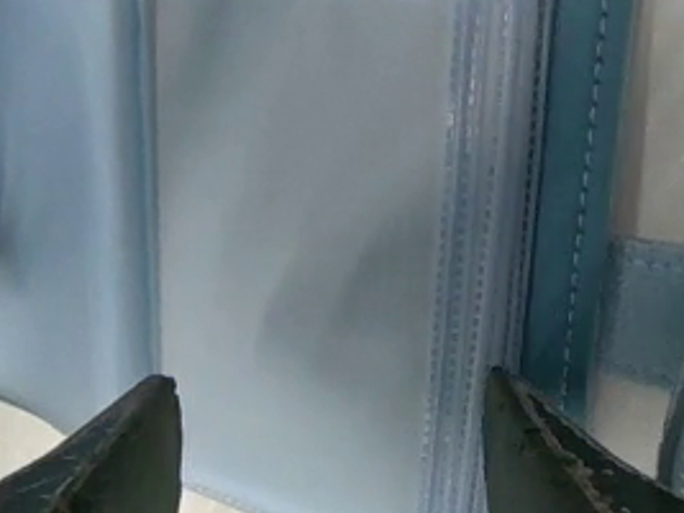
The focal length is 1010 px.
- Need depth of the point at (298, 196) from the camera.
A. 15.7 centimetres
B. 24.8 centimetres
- A
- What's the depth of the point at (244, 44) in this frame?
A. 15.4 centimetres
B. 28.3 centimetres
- A
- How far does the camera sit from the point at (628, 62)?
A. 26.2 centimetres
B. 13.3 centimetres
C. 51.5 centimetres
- B
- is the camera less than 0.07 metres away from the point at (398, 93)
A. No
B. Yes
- A
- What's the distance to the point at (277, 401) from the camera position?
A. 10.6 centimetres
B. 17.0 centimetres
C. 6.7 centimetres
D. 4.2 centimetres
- B
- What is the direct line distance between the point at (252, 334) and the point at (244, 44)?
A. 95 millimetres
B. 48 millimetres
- B
